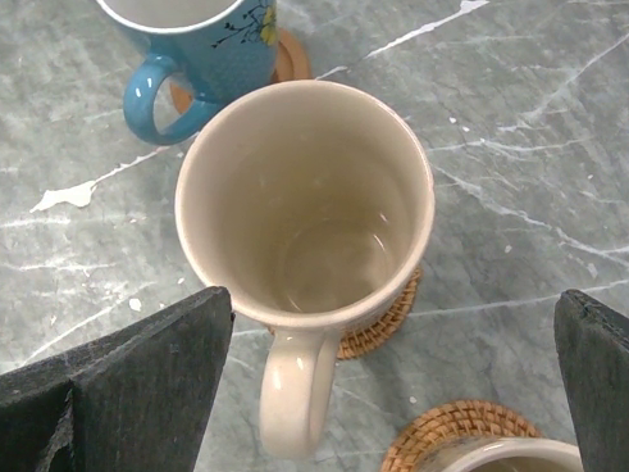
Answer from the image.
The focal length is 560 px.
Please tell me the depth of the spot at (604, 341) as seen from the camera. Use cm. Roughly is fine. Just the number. 10
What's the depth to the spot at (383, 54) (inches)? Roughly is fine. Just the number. 15
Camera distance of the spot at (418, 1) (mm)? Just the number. 387
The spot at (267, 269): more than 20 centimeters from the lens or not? Yes.
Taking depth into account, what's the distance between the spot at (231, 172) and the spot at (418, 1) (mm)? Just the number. 236
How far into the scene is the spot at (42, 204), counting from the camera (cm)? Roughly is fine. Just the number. 37
